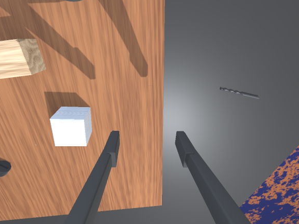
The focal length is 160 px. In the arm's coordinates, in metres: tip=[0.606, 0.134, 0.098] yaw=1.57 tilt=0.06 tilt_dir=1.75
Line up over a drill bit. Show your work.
Drill bit: pixel (241, 93)
Spot straight below the gripper: (141, 105)
Gap right in the image ≈ 0.145 m
Gap up in the image ≈ 0.016 m
Image right, in the arm's axes = (cos(yaw), sin(yaw)) = (cos(1.57), sin(1.57)) = (0.001, 1.000)
Image up, in the arm's axes = (-sin(yaw), cos(yaw)) = (-1.000, 0.001)
Move = gap right × image right + gap up × image up = 0.145 × (0.001, 1.000) + 0.016 × (-1.000, 0.001) = (-0.016, 0.145) m
Target = tip + move = (0.606, 0.134) + (-0.016, 0.145) = (0.590, 0.279) m
Distance to move = √((-0.016)² + 0.145²) = 0.146 m
Lined up before moving (within 0.02 m)? 0.146 ≥ 0.02, so no
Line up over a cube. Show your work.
Cube: pixel (14, 57)
Spot straight below the gripper: (141, 105)
Gap right in the image ≈ -0.133 m
Gap up in the image ≈ 0.070 m
Image right, in the arm's axes = (cos(yaw), sin(yaw)) = (cos(1.57), sin(1.57)) = (0.001, 1.000)
Image up, in the arm's axes = (-sin(yaw), cos(yaw)) = (-1.000, 0.001)
Move = gap right × image right + gap up × image up = -0.133 × (0.001, 1.000) + 0.070 × (-1.000, 0.001) = (-0.070, -0.133) m
Target = tip + move = (0.606, 0.134) + (-0.070, -0.133) = (0.536, 0.001) m
Distance to move = √((-0.070)² + (-0.133)²) = 0.150 m
Lined up before moving (within 0.02 m)? 0.150 ≥ 0.02, so no
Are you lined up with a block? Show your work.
Block: pixel (71, 126)
Spot straight below the gripper: (141, 105)
Gap right in the image ≈ -0.088 m
Gap up in the image ≈ -0.009 m
Image right, in the arm's axes = (cos(yaw), sin(yaw)) = (cos(1.57), sin(1.57)) = (0.001, 1.000)
Image up, in the arm's axes = (-sin(yaw), cos(yaw)) = (-1.000, 0.001)
Move = gap right × image right + gap up × image up = -0.088 × (0.001, 1.000) + (-0.009) × (-1.000, 0.001) = (0.009, -0.088) m
Target = tip + move = (0.606, 0.134) + (0.009, -0.088) = (0.615, 0.046) m
Distance to move = √(0.009² + (-0.088)²) = 0.088 m
Lined up (within 0.02 m)? 0.088 ≥ 0.02, so no
